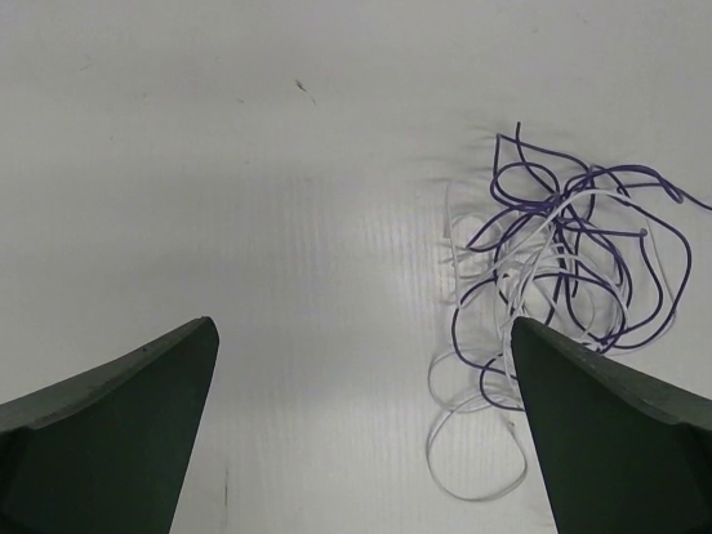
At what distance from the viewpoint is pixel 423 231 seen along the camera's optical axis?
279 mm

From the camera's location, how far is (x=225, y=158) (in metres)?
0.27

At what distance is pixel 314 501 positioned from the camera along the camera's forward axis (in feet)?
0.93

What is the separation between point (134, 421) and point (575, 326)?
0.824 feet

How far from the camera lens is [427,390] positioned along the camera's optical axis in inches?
11.15

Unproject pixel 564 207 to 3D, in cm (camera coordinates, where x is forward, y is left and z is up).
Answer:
(28.2, -11.7, 3.4)

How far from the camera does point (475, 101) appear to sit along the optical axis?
0.910 ft

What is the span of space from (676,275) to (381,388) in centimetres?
18.3

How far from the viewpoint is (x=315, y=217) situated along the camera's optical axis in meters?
0.28

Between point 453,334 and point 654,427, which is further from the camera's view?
point 453,334

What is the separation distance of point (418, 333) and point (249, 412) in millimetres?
103

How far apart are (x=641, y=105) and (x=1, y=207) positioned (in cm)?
35.5

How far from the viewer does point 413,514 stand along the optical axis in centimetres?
28.7

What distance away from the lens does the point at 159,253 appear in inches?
10.79

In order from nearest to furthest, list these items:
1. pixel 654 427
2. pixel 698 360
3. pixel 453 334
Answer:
pixel 654 427
pixel 453 334
pixel 698 360

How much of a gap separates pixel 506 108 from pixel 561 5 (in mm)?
66

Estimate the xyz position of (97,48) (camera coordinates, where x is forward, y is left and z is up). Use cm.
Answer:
(26.9, 13.6, 11.5)

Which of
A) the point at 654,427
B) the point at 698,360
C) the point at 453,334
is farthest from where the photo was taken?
the point at 698,360

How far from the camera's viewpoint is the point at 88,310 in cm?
27.4

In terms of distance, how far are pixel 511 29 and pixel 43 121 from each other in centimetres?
25.7

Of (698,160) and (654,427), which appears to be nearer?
(654,427)

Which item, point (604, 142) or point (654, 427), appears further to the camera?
point (604, 142)

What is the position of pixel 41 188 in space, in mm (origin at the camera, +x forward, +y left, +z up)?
(270, 167, 41)
